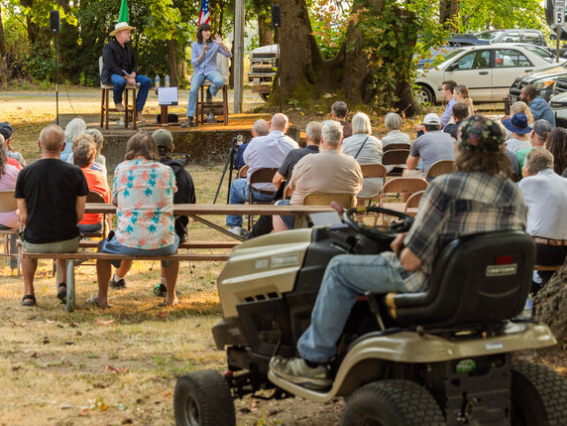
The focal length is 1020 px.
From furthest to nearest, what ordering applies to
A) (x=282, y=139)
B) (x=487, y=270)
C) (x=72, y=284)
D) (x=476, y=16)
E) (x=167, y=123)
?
(x=476, y=16)
(x=167, y=123)
(x=282, y=139)
(x=72, y=284)
(x=487, y=270)

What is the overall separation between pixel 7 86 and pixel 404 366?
33466mm

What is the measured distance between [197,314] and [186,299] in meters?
0.63

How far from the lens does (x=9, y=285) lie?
374 inches

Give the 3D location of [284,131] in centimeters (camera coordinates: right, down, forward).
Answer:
(2, -95, 1204)

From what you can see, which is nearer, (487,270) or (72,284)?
(487,270)

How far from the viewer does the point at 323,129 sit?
9.37 m

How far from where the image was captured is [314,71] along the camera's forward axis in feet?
71.7

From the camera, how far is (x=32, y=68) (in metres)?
38.5

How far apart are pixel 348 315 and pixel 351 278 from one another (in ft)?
0.60

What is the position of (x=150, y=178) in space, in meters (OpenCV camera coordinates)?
(-1.05, -0.27, 8.03)

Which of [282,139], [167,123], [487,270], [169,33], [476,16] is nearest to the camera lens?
[487,270]

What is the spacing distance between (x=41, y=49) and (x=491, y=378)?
37052 mm

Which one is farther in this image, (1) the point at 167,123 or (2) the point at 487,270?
(1) the point at 167,123

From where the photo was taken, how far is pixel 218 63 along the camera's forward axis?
18537 millimetres

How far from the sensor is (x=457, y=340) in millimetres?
4189

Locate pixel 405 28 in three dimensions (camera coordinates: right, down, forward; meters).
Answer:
(2.59, -3.91, 21.92)

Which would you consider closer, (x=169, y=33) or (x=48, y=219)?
(x=48, y=219)

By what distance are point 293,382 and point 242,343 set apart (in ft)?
1.73

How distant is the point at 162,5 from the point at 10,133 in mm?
18303

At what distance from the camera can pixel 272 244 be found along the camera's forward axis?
498 centimetres

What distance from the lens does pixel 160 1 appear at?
29.0 meters

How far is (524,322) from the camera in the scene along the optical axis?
175 inches
